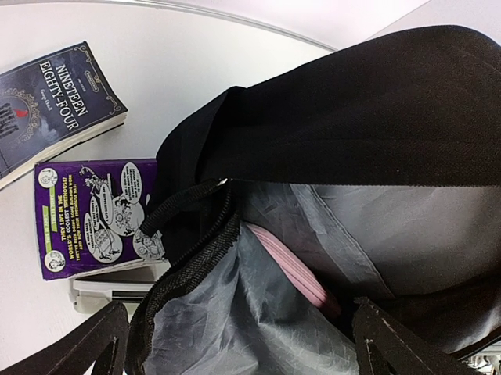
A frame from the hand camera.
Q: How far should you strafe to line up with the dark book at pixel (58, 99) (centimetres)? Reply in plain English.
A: Roughly 22.9 centimetres to the left for the dark book at pixel (58, 99).
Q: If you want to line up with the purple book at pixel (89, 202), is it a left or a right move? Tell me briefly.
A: Confirmed: left.
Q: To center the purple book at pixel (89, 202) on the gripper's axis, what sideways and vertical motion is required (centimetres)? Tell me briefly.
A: It's 17.3 centimetres to the left and 4.6 centimetres down.
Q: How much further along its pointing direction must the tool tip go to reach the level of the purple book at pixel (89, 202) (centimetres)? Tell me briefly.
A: Something like 16.5 centimetres.
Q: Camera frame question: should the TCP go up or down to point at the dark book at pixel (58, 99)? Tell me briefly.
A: Move up in the image.
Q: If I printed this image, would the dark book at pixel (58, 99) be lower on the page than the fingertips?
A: No.
